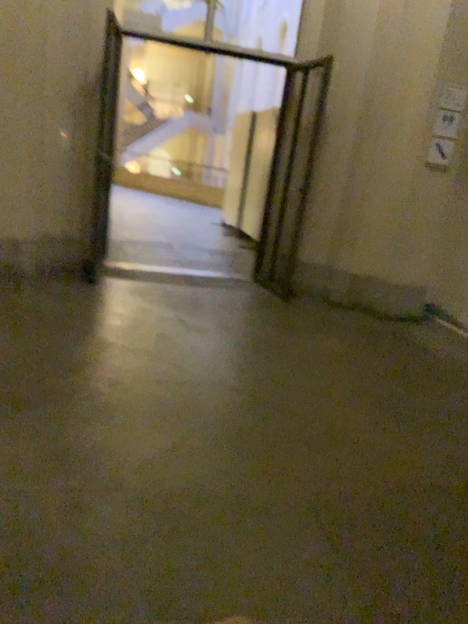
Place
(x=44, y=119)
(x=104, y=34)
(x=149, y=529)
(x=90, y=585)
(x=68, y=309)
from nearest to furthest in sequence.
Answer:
(x=90, y=585) → (x=149, y=529) → (x=68, y=309) → (x=44, y=119) → (x=104, y=34)

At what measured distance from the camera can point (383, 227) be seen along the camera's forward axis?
4.72m

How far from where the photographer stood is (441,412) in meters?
3.01

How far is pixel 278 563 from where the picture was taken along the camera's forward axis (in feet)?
5.45

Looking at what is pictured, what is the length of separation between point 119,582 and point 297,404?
148 centimetres

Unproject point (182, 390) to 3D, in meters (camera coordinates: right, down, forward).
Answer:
(-0.26, 0.45, 2.76)

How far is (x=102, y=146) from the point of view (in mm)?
4395

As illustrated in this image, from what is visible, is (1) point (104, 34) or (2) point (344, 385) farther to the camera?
(1) point (104, 34)

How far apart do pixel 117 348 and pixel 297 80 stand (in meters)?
3.07

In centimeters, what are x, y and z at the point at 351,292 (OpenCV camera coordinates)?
(110, -12, 491)

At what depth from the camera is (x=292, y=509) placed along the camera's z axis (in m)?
1.93

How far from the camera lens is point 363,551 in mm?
1771

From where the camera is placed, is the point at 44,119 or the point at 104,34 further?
the point at 104,34

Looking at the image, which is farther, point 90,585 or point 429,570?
point 429,570

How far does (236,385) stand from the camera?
2.93m

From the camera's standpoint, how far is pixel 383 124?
459 centimetres

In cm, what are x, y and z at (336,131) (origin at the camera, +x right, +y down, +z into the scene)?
(95, -160, 482)

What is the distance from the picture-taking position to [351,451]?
7.89ft

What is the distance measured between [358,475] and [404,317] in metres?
2.74

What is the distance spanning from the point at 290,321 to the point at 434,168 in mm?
1814

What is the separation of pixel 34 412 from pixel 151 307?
72.6 inches

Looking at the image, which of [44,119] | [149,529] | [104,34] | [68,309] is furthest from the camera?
[104,34]

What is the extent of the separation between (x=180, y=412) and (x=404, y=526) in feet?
3.64
